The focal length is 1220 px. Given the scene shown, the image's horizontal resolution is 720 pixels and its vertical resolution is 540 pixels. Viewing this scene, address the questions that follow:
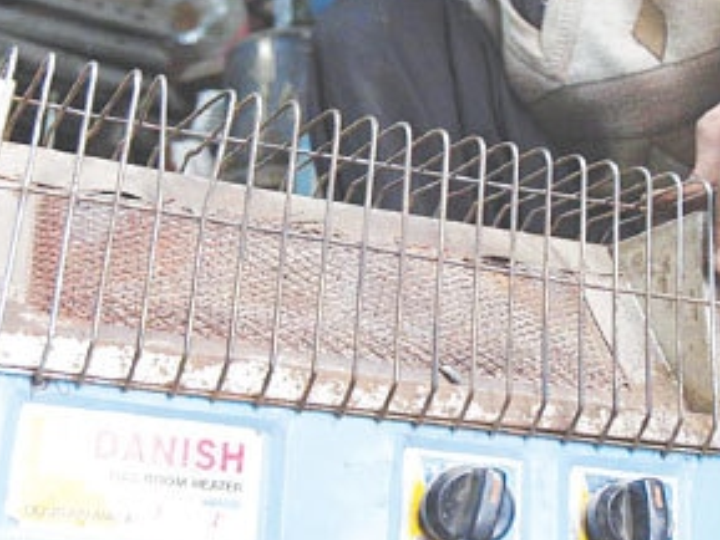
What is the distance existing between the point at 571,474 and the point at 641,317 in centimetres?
18

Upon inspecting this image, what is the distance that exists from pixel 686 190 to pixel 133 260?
0.44 meters

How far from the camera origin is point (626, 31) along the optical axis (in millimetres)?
1732

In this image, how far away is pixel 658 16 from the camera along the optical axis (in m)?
1.72

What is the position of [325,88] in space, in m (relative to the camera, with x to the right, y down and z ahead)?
(-0.05, -0.29, 1.95)

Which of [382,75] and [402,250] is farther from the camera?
[382,75]

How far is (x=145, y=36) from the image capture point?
15.6 ft

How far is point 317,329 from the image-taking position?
0.88 meters

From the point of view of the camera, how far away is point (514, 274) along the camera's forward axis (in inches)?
38.9

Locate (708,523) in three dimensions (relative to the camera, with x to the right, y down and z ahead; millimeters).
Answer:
(269, 196, 925)

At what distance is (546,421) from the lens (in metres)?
0.90

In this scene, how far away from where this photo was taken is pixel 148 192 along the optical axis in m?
0.96

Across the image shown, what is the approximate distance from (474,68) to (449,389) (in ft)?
3.56

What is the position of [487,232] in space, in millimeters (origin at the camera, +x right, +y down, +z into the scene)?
(108, -32, 1021)

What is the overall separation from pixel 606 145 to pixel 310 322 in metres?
1.00

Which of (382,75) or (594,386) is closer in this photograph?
(594,386)

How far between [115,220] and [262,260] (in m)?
0.12

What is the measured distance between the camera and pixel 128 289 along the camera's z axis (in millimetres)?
900

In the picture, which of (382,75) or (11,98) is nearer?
(11,98)

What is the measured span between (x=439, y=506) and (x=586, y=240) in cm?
35

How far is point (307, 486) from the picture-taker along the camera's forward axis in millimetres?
858
